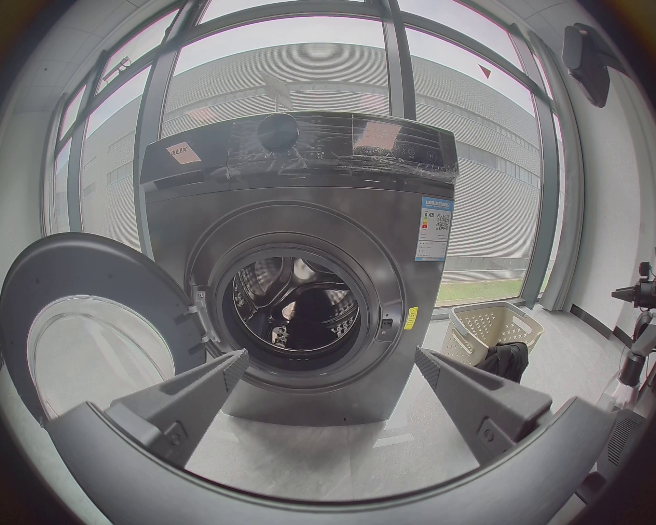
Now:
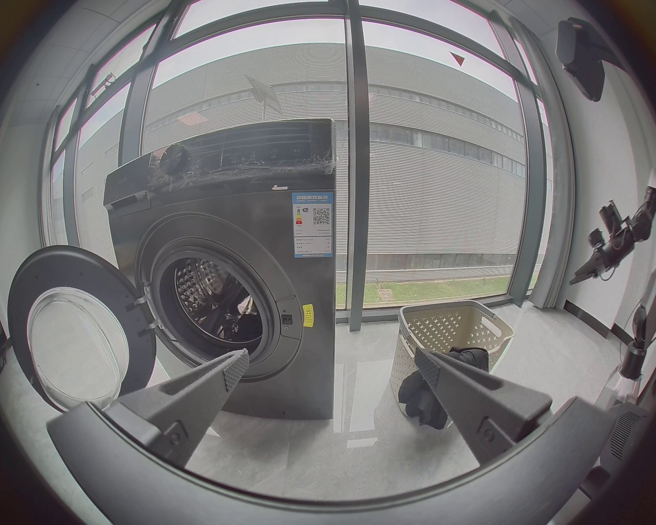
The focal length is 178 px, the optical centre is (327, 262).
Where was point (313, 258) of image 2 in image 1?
[429, 262]
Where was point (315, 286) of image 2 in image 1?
[424, 290]
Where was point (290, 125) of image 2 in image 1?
[422, 129]
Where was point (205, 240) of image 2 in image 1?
[312, 237]
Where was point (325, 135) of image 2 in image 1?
[451, 147]
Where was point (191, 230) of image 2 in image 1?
[292, 223]
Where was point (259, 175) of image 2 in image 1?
[396, 173]
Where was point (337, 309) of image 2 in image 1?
hidden
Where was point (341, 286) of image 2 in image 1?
hidden
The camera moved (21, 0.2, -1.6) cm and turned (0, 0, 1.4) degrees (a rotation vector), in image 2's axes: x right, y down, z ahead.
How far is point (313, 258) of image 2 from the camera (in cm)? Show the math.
In image 1: (429, 262)
Lens distortion: too large to triangulate
Depth: about 31.2 cm
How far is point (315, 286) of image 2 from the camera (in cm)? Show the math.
In image 1: (424, 290)
Lens distortion: too large to triangulate
Depth: about 33.0 cm
